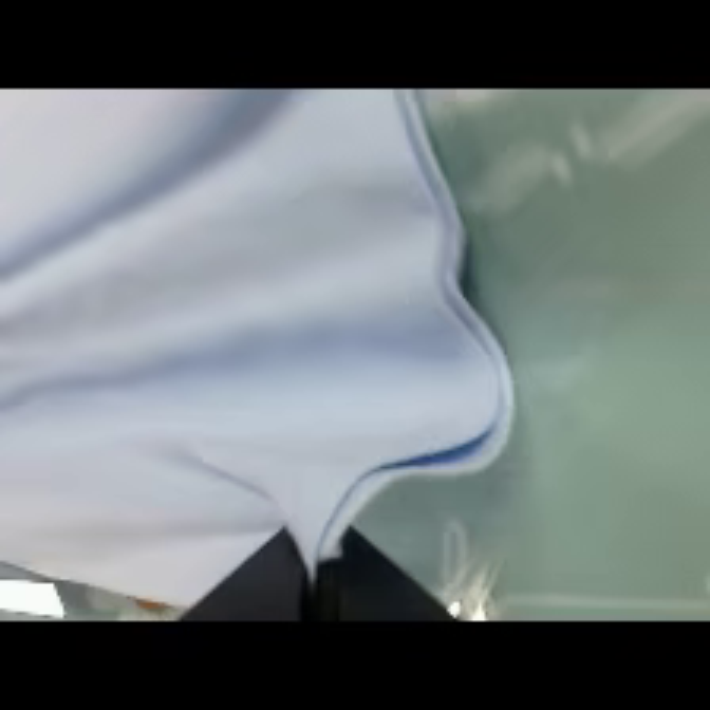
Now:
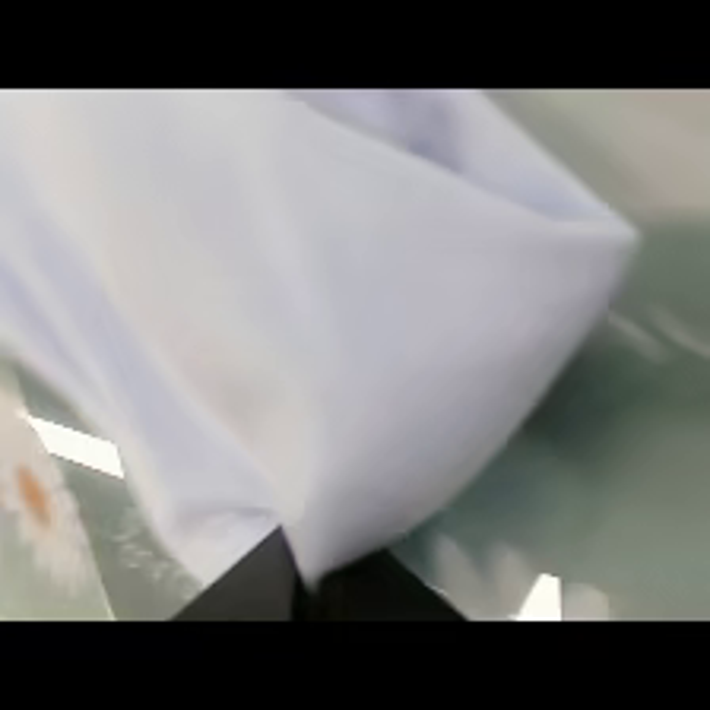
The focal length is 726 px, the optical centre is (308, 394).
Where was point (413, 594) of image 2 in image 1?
on the gripper
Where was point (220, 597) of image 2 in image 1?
on the gripper
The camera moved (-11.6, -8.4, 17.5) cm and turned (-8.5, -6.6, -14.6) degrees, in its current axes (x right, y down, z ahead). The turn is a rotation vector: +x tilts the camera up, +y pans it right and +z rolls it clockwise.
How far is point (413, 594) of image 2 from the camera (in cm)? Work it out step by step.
Same point in image 1: it moves with the camera, so can't triangulate
Estimated depth ≈ 14.3 cm
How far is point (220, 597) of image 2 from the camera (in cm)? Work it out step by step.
Same point in image 1: it moves with the camera, so can't triangulate
Estimated depth ≈ 14.0 cm
